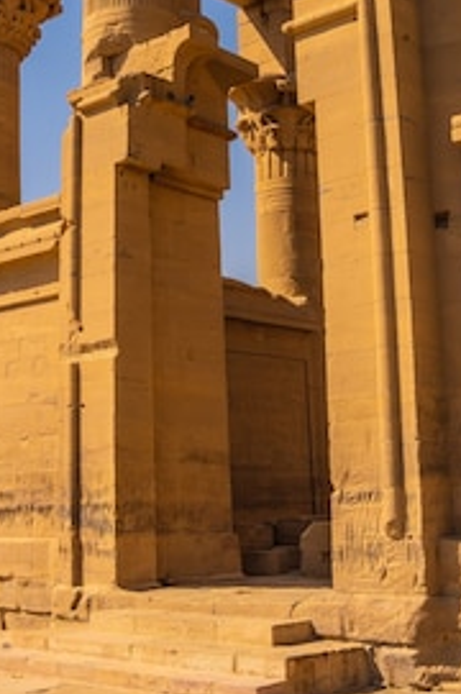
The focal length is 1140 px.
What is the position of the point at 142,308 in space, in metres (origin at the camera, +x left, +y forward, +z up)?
(0.84, 10.80, 0.37)

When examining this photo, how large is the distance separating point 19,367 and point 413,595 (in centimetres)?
545

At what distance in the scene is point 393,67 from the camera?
870cm

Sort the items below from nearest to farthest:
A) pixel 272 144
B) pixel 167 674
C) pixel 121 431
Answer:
pixel 167 674 < pixel 121 431 < pixel 272 144

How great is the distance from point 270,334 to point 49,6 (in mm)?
5043

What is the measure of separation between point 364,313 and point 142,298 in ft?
9.36

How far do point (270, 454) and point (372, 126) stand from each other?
5.66 m

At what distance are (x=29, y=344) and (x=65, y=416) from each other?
55.7 inches

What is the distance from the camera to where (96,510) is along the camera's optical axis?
1058 cm

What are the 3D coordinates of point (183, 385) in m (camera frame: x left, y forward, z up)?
(0.46, 11.19, -0.37)

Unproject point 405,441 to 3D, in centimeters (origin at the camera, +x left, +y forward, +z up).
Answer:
(-127, 837, -68)

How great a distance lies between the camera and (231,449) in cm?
1314

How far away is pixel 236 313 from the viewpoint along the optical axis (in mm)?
13120

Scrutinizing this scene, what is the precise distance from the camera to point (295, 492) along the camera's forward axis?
13692mm

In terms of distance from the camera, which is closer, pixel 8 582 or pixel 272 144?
pixel 8 582

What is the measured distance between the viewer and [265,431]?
531 inches

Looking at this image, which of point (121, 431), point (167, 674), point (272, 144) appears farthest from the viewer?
point (272, 144)

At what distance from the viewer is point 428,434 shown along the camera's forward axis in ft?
27.6

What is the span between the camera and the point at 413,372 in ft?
27.4

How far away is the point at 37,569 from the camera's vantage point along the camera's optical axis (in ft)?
37.4

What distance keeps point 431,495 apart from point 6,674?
3.38 meters

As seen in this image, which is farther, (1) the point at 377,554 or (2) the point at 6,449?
(2) the point at 6,449

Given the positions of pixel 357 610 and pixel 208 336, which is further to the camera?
pixel 208 336
